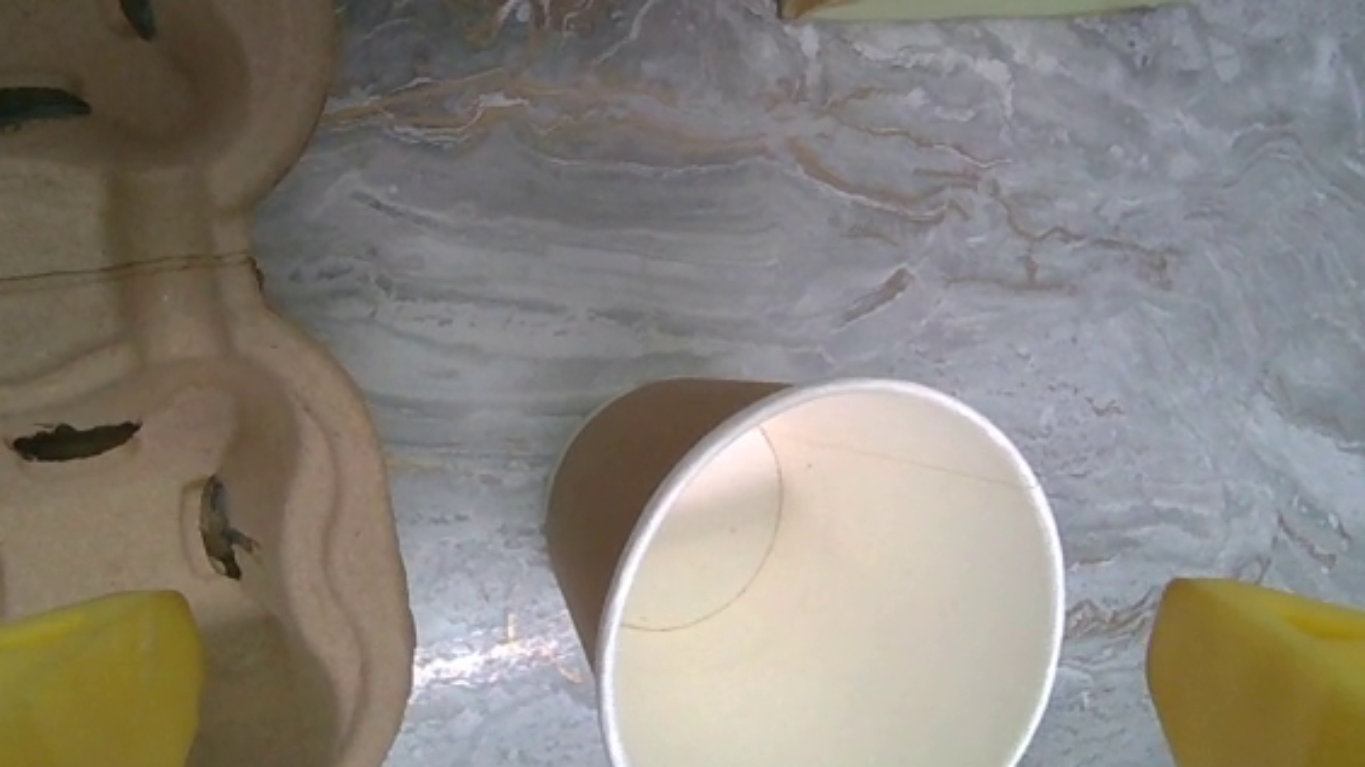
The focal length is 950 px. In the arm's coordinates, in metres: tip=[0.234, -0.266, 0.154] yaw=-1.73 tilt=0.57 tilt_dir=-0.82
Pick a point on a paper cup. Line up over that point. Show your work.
Paper cup: pixel (814, 577)
Going straight down, the gripper lands at: (449, 430)
Offset right in the picture ≈ 0.083 m
Offset up in the picture ≈ -0.037 m
Picture right, in the arm's axes = (cos(yaw), sin(yaw)) = (cos(-1.73), sin(-1.73)) = (-0.159, -0.987)
Picture up, in the arm's axes = (-sin(yaw), cos(yaw)) = (0.987, -0.159)
Move = offset right * picture right + offset up * picture up = 0.083 * (-0.159, -0.987) + (-0.037) * (0.987, -0.159) = (-0.050, -0.076) m
Goal = tip + move = (0.234, -0.266) + (-0.050, -0.076) = (0.184, -0.342) m
Length of the move = sqrt((-0.050)^2 + (-0.076)^2) = 0.091 m
Already lined up (within 0.02 m)? 0.091 >= 0.02, so no
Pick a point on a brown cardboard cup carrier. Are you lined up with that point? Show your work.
Brown cardboard cup carrier: pixel (81, 110)
Going straight down, the gripper lands at: (449, 430)
Offset right in the picture ≈ -0.072 m
Offset up in the picture ≈ 0.068 m
Picture right, in the arm's axes = (cos(yaw), sin(yaw)) = (cos(-1.73), sin(-1.73)) = (-0.159, -0.987)
Picture up, in the arm's axes = (-sin(yaw), cos(yaw)) = (0.987, -0.159)
Move = offset right * picture right + offset up * picture up = -0.072 * (-0.159, -0.987) + 0.068 * (0.987, -0.159) = (0.079, 0.060) m
Goal = tip + move = (0.234, -0.266) + (0.079, 0.060) = (0.313, -0.206) m
Length of the move = sqrt(0.079^2 + 0.060^2) = 0.099 m
Lined up (within 0.02 m)? 0.099 >= 0.02, so no
